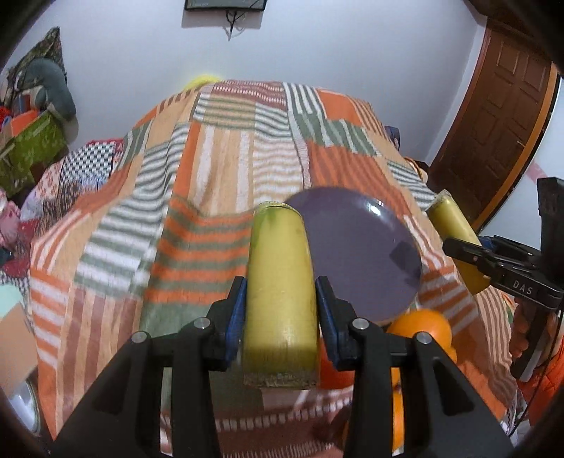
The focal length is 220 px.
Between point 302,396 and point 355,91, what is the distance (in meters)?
1.565

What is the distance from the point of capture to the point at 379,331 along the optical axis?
71 mm

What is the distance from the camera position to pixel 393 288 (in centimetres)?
22.1

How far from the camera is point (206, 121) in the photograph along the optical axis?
0.345 m

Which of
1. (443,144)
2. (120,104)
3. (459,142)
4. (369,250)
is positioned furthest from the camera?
(443,144)

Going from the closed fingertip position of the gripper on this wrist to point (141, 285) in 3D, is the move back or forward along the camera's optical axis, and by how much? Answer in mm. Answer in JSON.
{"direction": "forward", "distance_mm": 30}

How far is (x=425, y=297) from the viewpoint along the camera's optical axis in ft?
0.698

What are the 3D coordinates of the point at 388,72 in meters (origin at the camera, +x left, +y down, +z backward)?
(-0.741, -1.087, -1.099)

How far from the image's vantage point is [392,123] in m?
1.453

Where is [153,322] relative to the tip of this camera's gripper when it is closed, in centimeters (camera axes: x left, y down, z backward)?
(11.7, 5.1, -2.7)

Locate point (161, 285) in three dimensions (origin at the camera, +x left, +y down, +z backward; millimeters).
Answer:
(118, 56, -182)

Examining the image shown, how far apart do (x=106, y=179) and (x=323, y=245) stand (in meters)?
0.645

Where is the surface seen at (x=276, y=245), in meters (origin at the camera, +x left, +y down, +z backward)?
(0.004, 0.010, -0.121)

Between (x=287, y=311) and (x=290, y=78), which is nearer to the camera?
(x=287, y=311)

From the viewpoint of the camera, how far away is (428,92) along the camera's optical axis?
1.253m

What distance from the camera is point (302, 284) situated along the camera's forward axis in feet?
0.350

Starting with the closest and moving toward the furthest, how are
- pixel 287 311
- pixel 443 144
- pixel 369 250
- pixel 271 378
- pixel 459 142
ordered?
pixel 271 378, pixel 287 311, pixel 369 250, pixel 459 142, pixel 443 144

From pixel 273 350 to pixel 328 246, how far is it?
178 mm

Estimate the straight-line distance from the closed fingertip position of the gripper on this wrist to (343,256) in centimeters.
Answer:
13.2

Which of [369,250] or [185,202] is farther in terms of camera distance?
[369,250]

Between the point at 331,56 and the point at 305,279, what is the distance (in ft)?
4.569

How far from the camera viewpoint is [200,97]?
0.361m

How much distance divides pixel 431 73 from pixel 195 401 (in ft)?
6.864

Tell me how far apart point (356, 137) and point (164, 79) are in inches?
42.32

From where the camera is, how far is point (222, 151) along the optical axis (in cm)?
32.9

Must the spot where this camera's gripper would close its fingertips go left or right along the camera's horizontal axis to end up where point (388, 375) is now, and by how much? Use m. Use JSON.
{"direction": "right", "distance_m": 0.033}

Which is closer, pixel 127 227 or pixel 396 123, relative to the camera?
pixel 127 227
